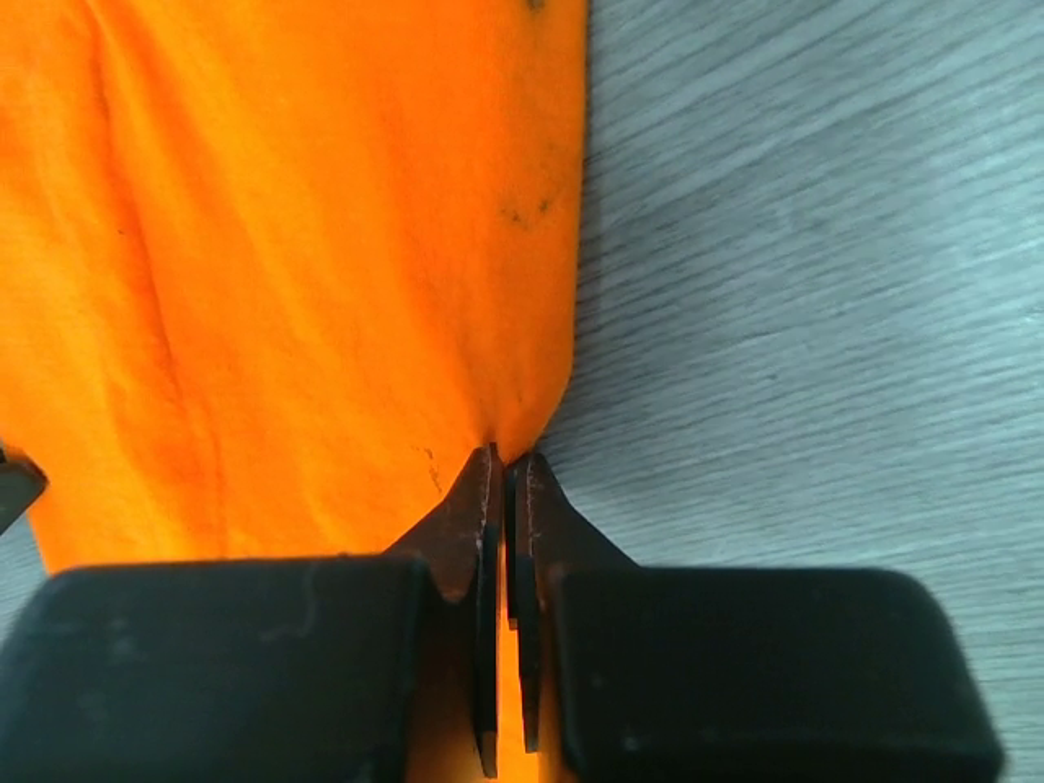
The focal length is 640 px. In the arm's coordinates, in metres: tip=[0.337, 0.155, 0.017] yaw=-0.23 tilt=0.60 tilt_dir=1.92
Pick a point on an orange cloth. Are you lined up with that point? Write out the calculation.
Orange cloth: pixel (291, 219)
Where the gripper would land, going straight down: (515, 464)
Offset right in the picture ~ -0.052 m
Offset up in the picture ~ 0.055 m
Picture right, in the arm's axes = (cos(yaw), sin(yaw)) = (cos(-0.23), sin(-0.23)) = (0.974, -0.228)
Picture up, in the arm's axes = (-sin(yaw), cos(yaw)) = (0.228, 0.974)
Move = offset right * picture right + offset up * picture up = -0.052 * (0.974, -0.228) + 0.055 * (0.228, 0.974) = (-0.038, 0.065) m
Goal = tip + move = (0.337, 0.155) + (-0.038, 0.065) = (0.299, 0.220) m
Distance to move = sqrt((-0.038)**2 + 0.065**2) = 0.075 m
Lined up (within 0.02 m)? 0.075 >= 0.02, so no
